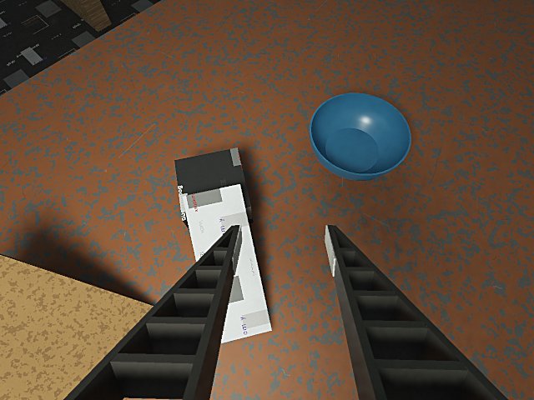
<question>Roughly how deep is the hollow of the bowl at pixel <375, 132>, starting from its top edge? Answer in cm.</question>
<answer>3.3 centimeters.</answer>
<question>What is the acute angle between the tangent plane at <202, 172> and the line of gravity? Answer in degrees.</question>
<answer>90°.</answer>
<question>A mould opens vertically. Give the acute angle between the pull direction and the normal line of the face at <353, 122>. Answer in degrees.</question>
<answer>36°.</answer>
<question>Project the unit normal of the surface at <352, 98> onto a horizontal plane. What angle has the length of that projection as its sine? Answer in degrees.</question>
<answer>82°.</answer>
